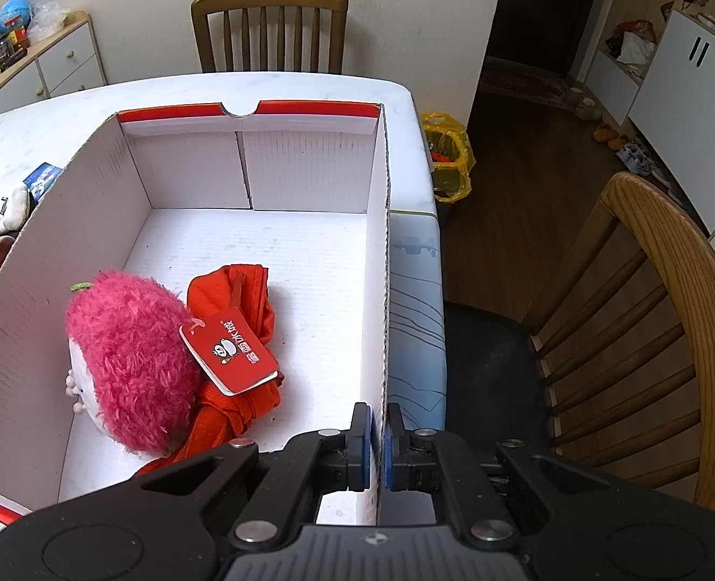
### At what distance from the camera does point column 449, row 73 appear? Roughly is fine.
44 inches, roughly.

### does the pink plush at column 131, row 356 sit further than 3.1 inches away from the lens
(yes/no)
yes

### hey which is further back, the red cloth at column 241, row 303 or point column 306, row 230
I think point column 306, row 230.

### Work out how far point column 571, row 210 is from the camera's viewpoint. Roughly is fine.
It's roughly 58 inches from the lens.

